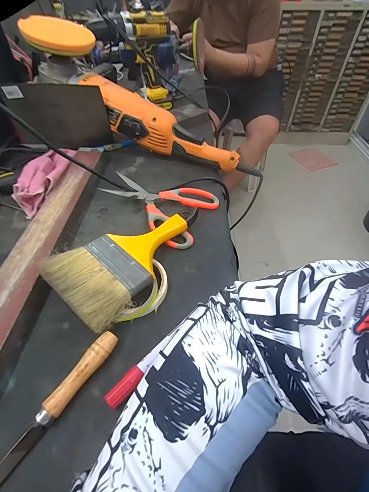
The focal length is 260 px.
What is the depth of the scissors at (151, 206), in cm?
42.7
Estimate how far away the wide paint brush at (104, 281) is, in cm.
32.9
